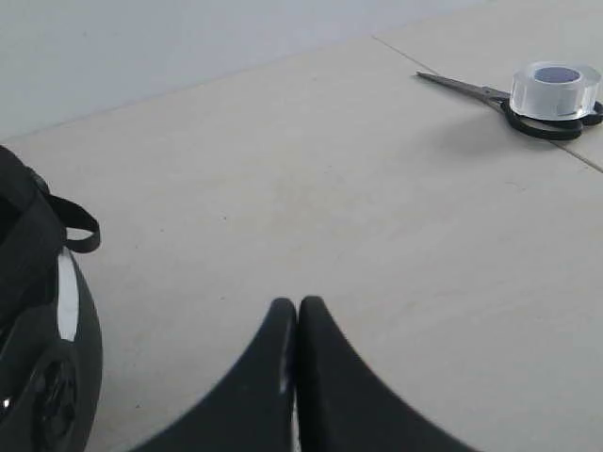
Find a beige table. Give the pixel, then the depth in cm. (311, 188), 43.6 cm
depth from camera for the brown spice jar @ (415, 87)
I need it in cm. brown spice jar not found
